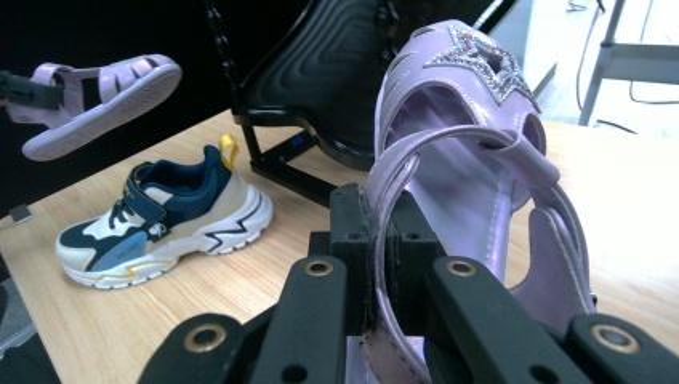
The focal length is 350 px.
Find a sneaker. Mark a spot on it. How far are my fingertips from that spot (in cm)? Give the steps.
Where the fingertips would meet: at (366, 211), depth ≈ 11.2 cm
Sneaker: at (189, 208), depth ≈ 33.7 cm
Ahead = object depth - fingertip depth = 33.7 - 11.2 = 22.5 cm
Right of the fingertips ≈ -15.3 cm
Down from the fingertips ≈ 1.0 cm
Total distance = sqrt(ahead^2 + right^2 + down^2) = sqrt(22.5^2 + (-15.3)^2 + 1.0^2) = 27.2 cm
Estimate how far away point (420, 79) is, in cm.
12.4
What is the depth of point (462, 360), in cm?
6.2
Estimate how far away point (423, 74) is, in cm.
12.6
